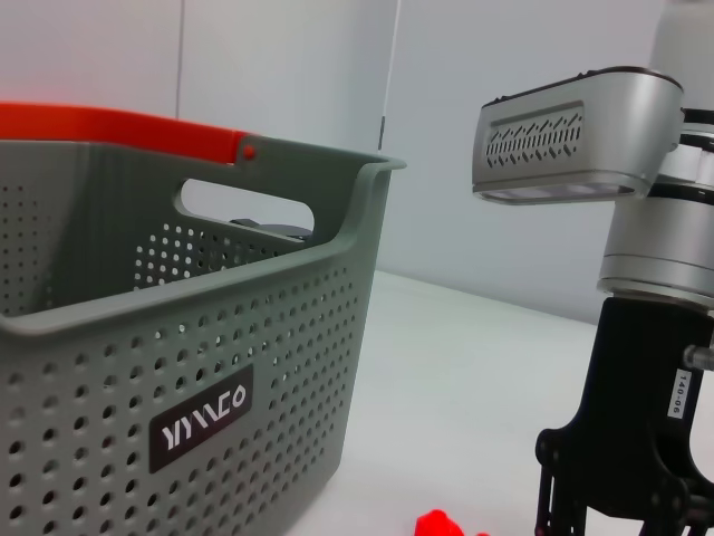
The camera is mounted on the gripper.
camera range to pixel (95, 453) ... 21.2 cm.
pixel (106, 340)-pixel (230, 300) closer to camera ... Pixel (106, 340).
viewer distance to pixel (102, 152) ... 48.1 cm.
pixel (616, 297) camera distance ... 27.3 cm.
